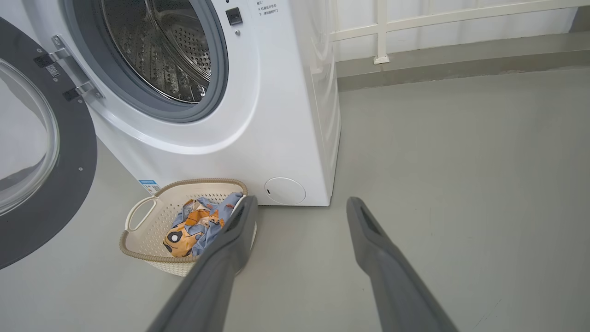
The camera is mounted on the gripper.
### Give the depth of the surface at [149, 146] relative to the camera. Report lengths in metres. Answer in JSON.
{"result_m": 0.557}

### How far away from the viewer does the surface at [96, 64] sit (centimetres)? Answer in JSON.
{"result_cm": 44.7}

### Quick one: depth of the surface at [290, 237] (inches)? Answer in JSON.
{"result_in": 21.5}

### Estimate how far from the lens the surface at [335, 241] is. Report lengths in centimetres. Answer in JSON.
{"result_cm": 50.9}

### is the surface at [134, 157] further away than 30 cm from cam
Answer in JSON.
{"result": true}

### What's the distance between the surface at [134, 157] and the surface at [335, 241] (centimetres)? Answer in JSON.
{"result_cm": 56.8}

